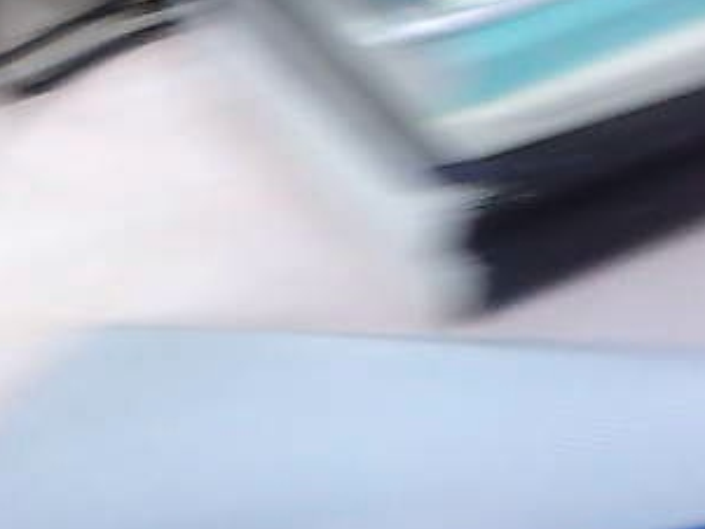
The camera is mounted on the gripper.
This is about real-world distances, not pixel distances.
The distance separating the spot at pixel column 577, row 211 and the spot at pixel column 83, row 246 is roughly 19.6 cm.
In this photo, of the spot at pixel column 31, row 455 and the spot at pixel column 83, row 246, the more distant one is the spot at pixel column 83, row 246.
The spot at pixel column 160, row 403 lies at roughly 37.5 cm from the camera.
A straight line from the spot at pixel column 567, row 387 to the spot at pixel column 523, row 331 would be 4.1 cm long.
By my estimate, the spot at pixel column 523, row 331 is 41.2 cm from the camera.
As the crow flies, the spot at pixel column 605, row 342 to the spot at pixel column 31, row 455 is 21.3 cm.
